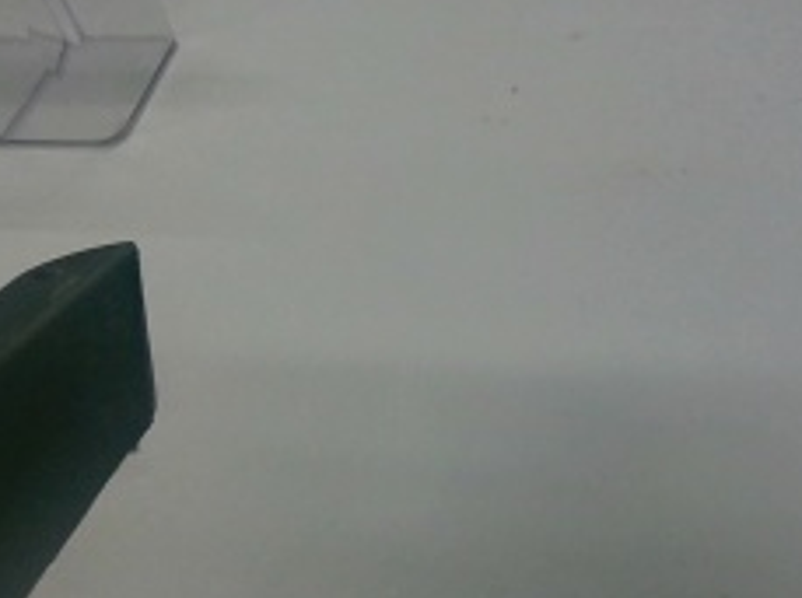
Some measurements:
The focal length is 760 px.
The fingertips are 2.9 inches off the table.
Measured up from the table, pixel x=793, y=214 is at 0.0 inches.
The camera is 6.5 inches above the table.
